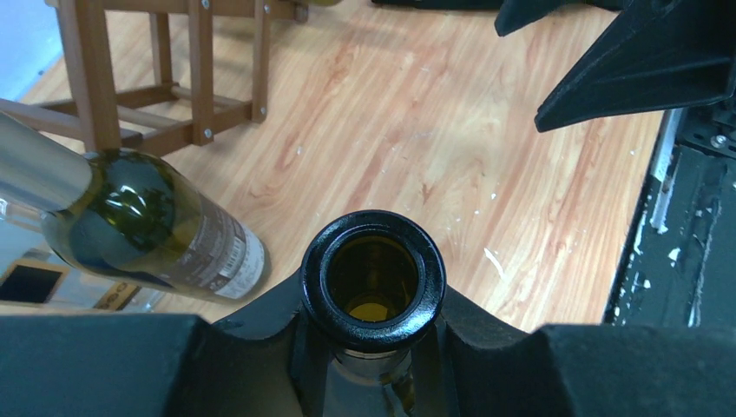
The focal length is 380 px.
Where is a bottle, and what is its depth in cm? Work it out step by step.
Position in the image: (134, 228)
Edge pixels: (111, 276), (145, 154)
Apparent size = sqrt((145 - 111)^2 + (276 - 154)^2) = 127 px
Physical size ≈ 7.0 cm
Distance = focal length * physical size / apparent size = 380 * 7.0 / 127 = 20.9 cm
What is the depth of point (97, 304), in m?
0.302
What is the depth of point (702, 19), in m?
0.151
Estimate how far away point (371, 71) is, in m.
0.455
